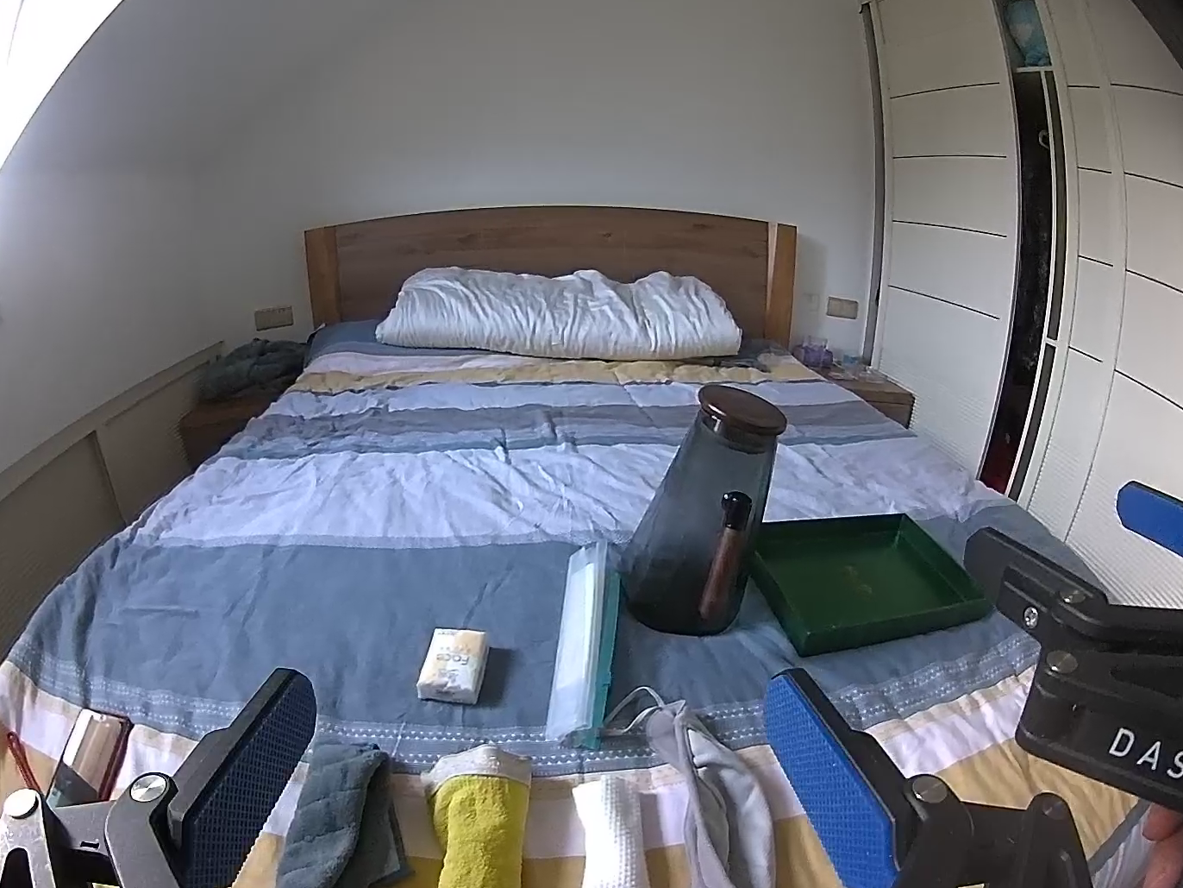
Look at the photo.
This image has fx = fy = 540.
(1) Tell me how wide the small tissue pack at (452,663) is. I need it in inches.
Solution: 2.1 in
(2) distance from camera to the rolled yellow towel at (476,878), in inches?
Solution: 10.7 in
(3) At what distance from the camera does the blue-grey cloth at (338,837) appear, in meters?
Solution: 0.282 m
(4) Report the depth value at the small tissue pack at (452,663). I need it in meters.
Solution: 0.447 m
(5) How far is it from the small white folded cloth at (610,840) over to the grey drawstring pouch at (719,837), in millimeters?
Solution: 74 mm
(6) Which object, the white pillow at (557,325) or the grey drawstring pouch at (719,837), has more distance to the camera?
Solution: the white pillow
